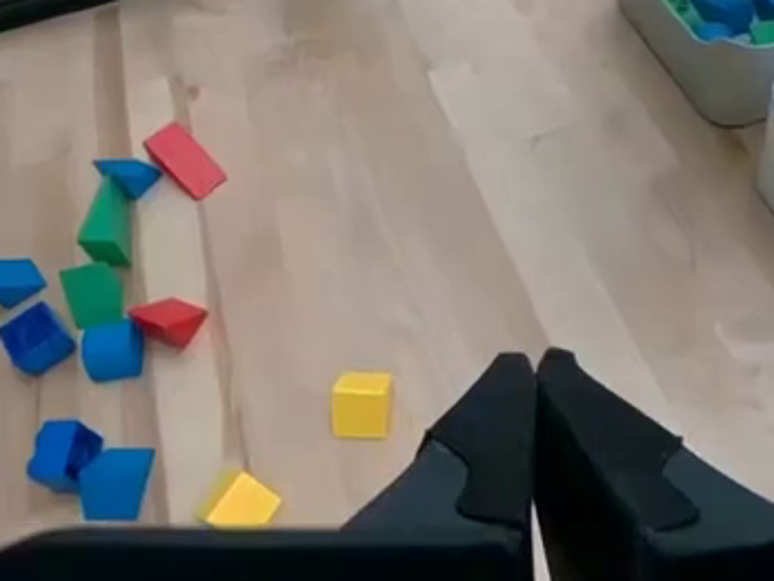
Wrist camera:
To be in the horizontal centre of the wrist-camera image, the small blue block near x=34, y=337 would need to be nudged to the right.
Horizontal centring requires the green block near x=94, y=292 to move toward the right.
